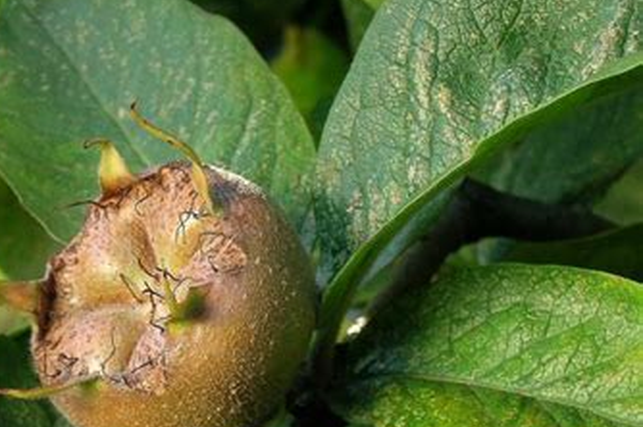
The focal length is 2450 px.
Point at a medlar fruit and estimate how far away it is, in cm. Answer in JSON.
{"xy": [170, 308], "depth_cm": 31.7}
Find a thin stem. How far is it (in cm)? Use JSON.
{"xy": [324, 422], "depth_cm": 34.6}
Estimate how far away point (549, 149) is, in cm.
41.8
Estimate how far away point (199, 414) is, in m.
0.32
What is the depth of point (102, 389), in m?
0.32
